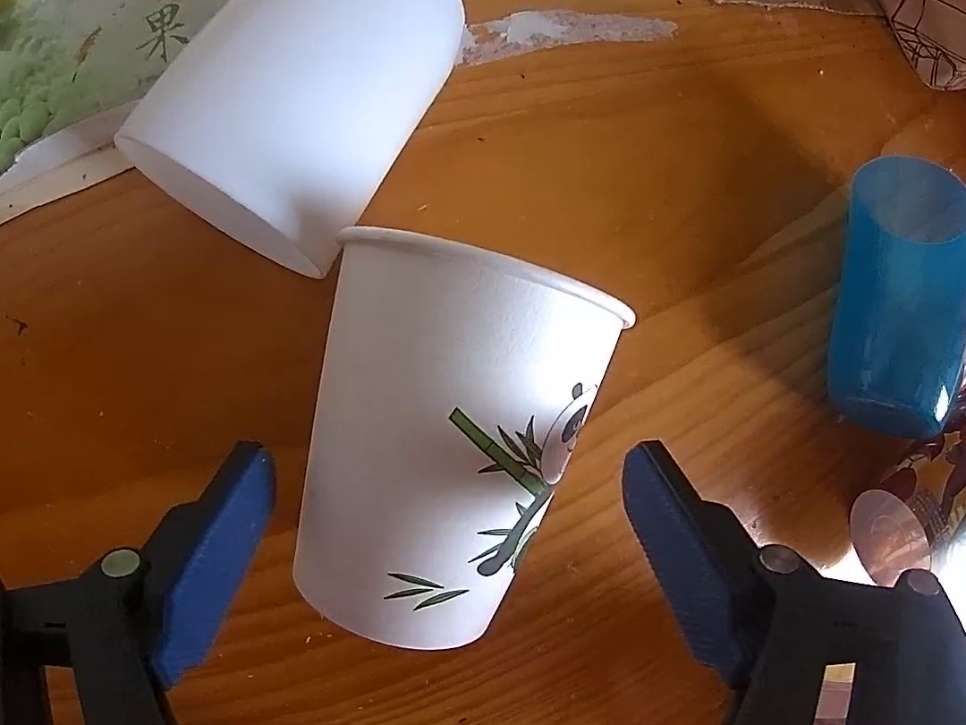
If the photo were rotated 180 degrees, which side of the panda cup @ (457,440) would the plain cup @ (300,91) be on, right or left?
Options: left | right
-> right
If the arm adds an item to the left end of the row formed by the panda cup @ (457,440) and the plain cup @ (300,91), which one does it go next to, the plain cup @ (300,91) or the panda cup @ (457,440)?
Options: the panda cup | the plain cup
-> the plain cup
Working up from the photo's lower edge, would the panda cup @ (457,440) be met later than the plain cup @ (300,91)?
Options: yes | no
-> no
